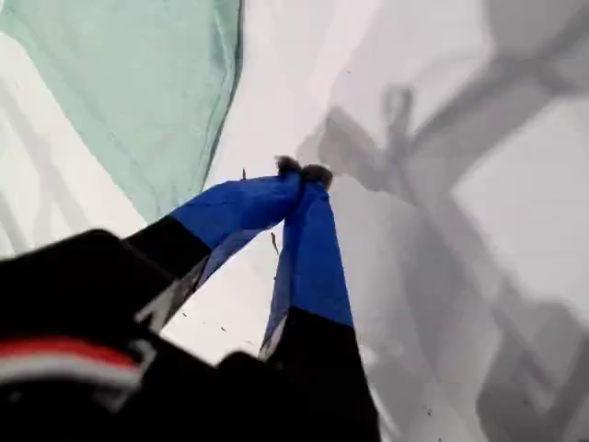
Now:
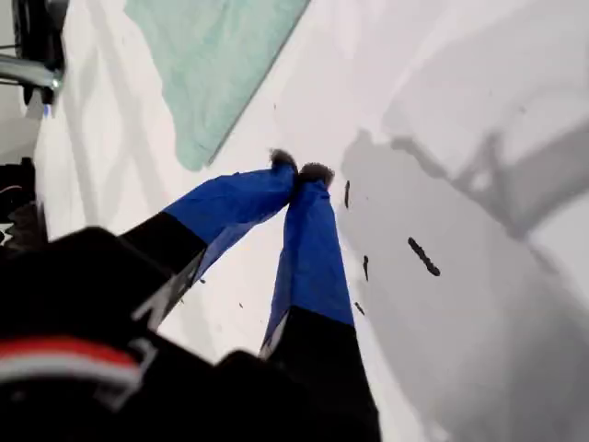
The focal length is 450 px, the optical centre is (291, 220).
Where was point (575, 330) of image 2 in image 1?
[425, 216]
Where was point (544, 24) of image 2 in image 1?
out of view
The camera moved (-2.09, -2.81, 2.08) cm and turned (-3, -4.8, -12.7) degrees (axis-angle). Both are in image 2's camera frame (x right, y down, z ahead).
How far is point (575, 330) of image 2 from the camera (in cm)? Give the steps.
In image 1: (425, 216)
Lens distortion: small
With the camera's turn undone = (425, 216) rotated by (3, 4.8, 12.7) degrees = (467, 227)
Disparity in x = 467 - 575 = -108 px
Pixels from centre = 467 - 291 = 176 px
Depth = (focal length * move right - pixels from centre * move ahead) / disparity = (450 * (-2.09) - 176 * 2.08) / (-108) = (-940.5 - 366.08) / (-108) = -1306.58 / (-108) = 12.1 cm
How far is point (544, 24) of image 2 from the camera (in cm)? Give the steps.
In image 1: out of view, so can't triangulate
Depth: about 11.4 cm
